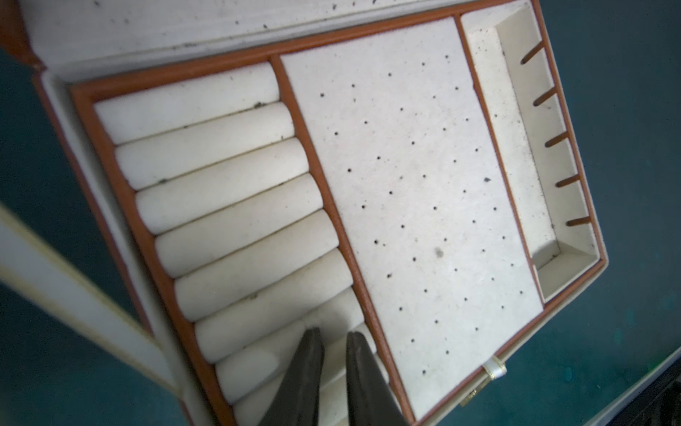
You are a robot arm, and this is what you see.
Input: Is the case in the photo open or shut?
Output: Open
Input: Which sits further from the lens, the peg-hole panel at <412, 193> or the narrow trough at <510, 147>?
Output: The narrow trough.
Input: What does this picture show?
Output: A white jewelry box with brown trim lies on a dark teal surface, showing padded rolls, a panel of small holes and a narrow slotted compartment, with dark gripper fingers at the bottom edge.
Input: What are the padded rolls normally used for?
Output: Holding rings
